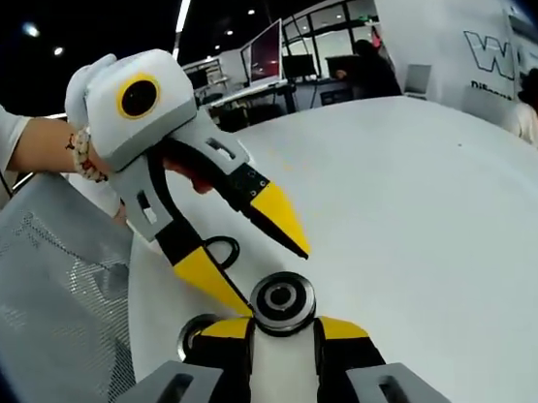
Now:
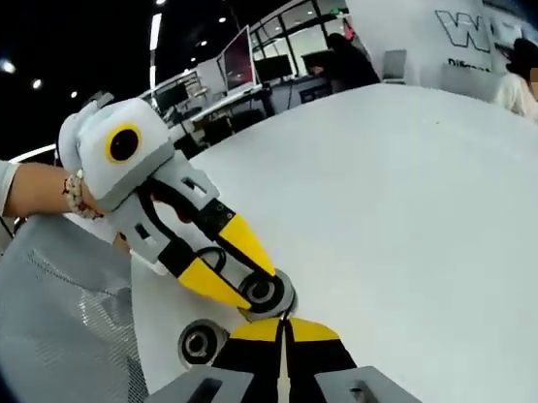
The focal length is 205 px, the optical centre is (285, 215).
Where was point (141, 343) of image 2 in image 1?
[133, 328]
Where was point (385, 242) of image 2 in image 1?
[407, 254]
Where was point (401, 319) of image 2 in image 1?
[418, 332]
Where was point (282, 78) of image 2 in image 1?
[304, 78]
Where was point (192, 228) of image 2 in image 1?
[202, 213]
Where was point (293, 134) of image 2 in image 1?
[315, 132]
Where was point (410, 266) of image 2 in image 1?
[430, 281]
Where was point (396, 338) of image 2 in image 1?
[412, 351]
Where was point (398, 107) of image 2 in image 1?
[422, 121]
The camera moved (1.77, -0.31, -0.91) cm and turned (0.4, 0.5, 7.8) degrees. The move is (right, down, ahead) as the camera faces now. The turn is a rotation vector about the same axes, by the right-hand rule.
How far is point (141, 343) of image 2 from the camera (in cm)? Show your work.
Same point in image 1: (133, 328)
Lens distortion: too large to triangulate
Depth ≈ 13.8 cm
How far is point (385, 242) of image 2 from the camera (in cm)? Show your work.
Same point in image 1: (407, 254)
Lens distortion: too large to triangulate
Depth ≈ 14.4 cm
